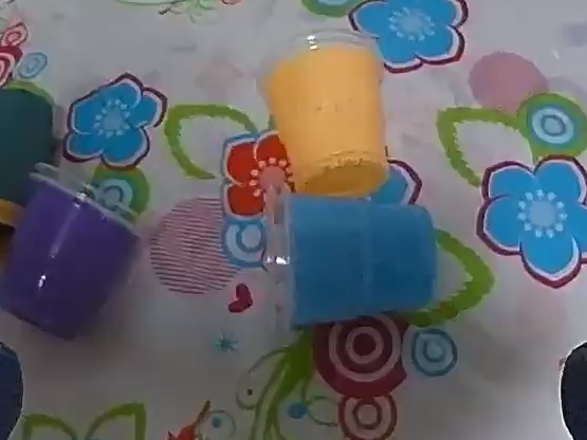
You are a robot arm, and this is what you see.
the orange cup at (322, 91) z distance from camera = 36.1 centimeters.
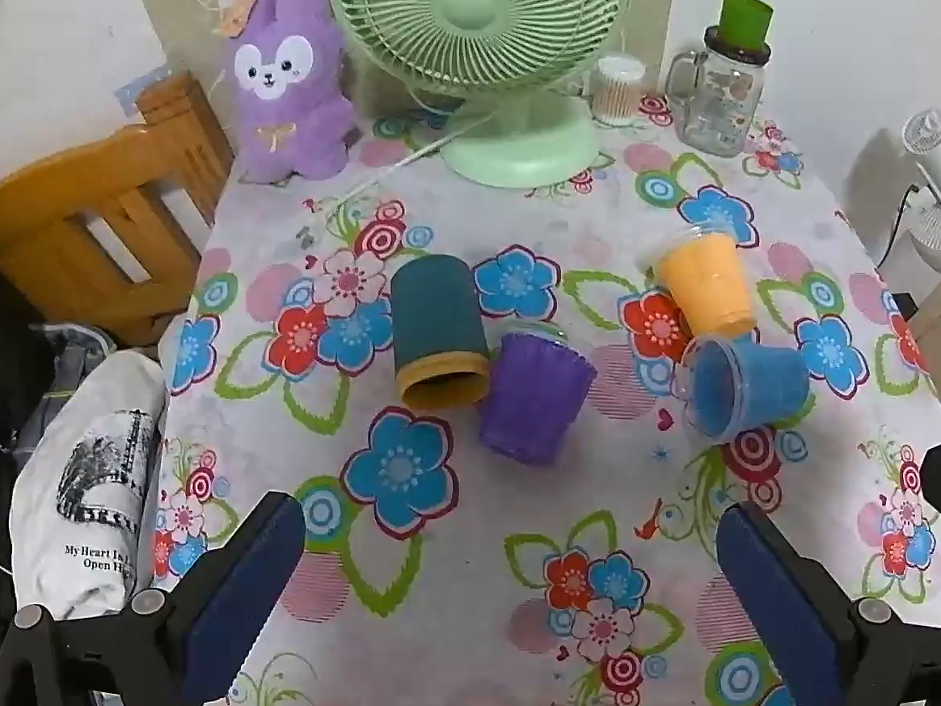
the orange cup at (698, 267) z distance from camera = 35.8 centimeters.
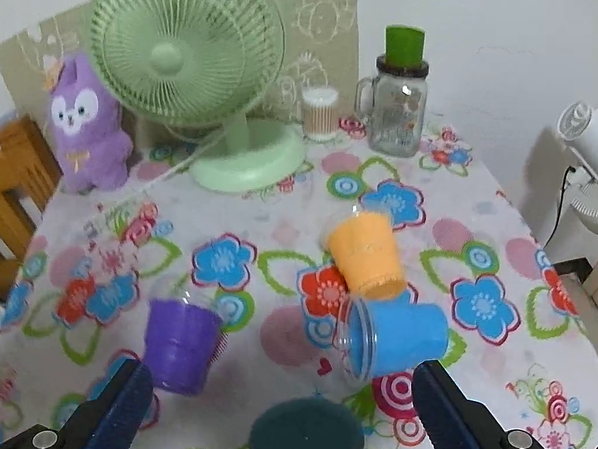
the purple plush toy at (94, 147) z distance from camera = 47.2 centimeters.
